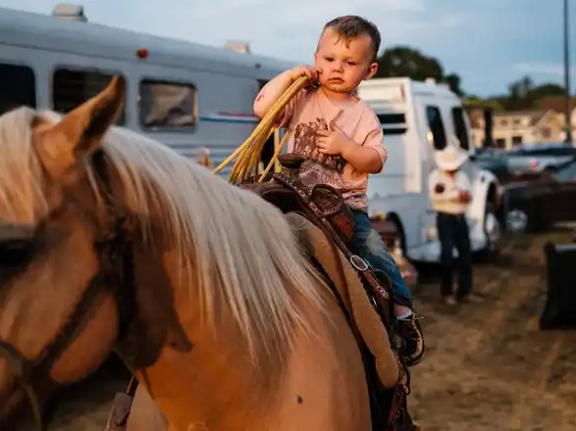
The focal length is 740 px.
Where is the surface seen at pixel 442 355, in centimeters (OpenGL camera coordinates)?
(153, -138, -726)

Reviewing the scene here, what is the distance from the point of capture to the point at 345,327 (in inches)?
82.7

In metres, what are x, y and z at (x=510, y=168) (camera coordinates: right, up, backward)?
(7.57, 1.58, -24.90)

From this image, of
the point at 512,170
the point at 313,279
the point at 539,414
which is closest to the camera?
the point at 313,279

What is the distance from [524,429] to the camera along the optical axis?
530 cm

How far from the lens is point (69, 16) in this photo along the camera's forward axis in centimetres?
761

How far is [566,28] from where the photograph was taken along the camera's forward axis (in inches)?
1464

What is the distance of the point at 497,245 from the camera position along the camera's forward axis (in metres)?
13.3

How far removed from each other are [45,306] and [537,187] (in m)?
15.7

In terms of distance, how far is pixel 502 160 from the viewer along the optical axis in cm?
2383

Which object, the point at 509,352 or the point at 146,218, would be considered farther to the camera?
the point at 509,352

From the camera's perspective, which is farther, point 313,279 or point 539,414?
point 539,414

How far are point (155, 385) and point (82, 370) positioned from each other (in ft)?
0.99

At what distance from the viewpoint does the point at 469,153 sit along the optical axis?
12.6m

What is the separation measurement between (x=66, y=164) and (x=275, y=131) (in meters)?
1.69

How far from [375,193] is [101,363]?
28.8 feet

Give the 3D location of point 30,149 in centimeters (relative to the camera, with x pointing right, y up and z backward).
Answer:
(-51, 13, -145)

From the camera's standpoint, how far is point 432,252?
11202mm

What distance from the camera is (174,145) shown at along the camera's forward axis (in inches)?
335

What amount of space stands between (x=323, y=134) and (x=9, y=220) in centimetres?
124

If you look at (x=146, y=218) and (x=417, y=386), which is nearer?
(x=146, y=218)

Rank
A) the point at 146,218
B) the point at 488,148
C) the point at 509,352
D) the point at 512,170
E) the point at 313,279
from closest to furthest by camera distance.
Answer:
1. the point at 146,218
2. the point at 313,279
3. the point at 509,352
4. the point at 488,148
5. the point at 512,170

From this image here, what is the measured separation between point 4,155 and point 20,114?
5.3 inches
